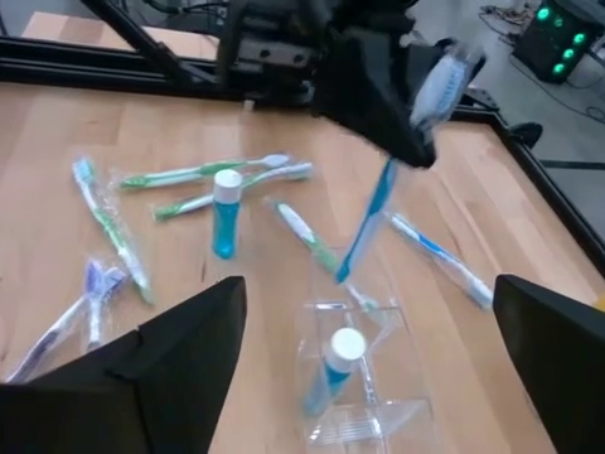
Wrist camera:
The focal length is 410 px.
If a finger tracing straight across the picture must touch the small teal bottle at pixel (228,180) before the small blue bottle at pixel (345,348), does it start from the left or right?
left
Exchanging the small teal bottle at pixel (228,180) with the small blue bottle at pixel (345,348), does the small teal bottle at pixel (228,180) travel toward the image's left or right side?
right
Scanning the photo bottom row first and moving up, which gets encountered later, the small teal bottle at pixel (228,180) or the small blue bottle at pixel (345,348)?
the small teal bottle
